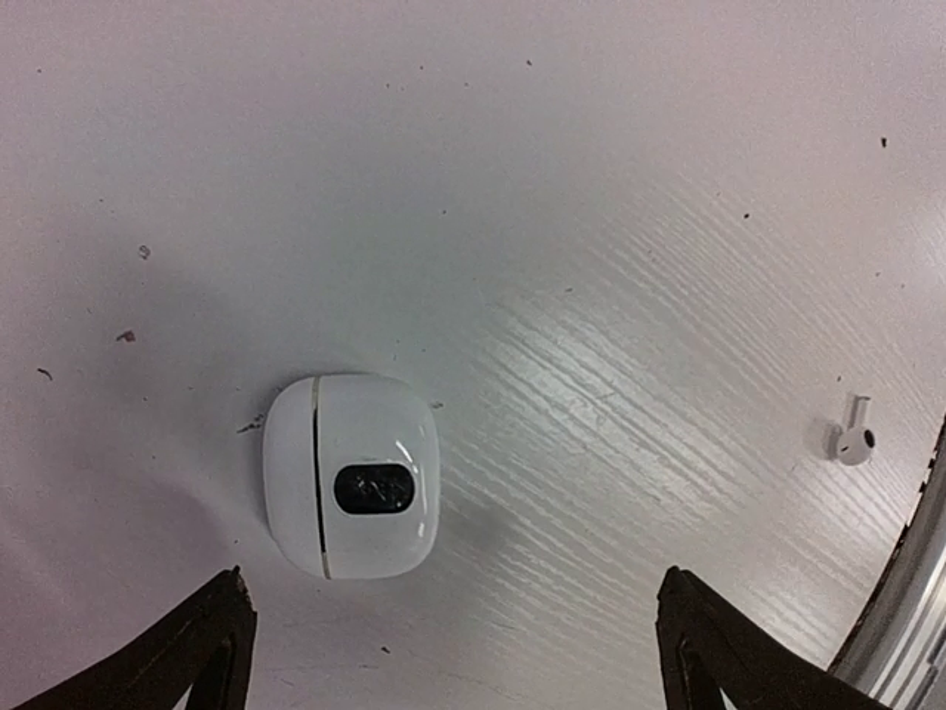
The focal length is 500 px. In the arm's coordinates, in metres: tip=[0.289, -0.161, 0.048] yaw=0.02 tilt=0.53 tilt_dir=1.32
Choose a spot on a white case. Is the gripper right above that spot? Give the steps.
White case: pixel (352, 474)
Going straight down, the gripper lands at: (434, 537)
Error right in the picture ≈ -0.022 m
Error up in the picture ≈ 0.023 m
Picture right, in the arm's axes = (cos(yaw), sin(yaw)) = (cos(0.02), sin(0.02)) = (1.000, 0.020)
Picture up, in the arm's axes = (-sin(yaw), cos(yaw)) = (-0.020, 1.000)
Move = error right × picture right + error up × picture up = -0.022 × (1.000, 0.020) + 0.023 × (-0.020, 1.000) = (-0.022, 0.023) m
Goal = tip + move = (0.289, -0.161) + (-0.022, 0.023) = (0.267, -0.138) m
Distance to move = √((-0.022)² + 0.023²) = 0.032 m
Lined up (within 0.02 m)? 0.032 ≥ 0.02, so no
